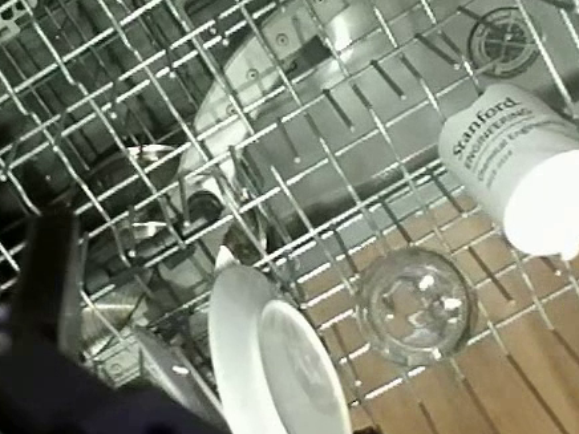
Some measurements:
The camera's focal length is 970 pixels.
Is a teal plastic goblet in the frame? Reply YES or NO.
NO
Find a white cup. Give the pixel, then the depth in centimeters.
x=521, y=169, 64.4 cm
Does point x=124, y=430 fall at a range of less than 5.2 cm from the camera? Reply YES or NO.
NO
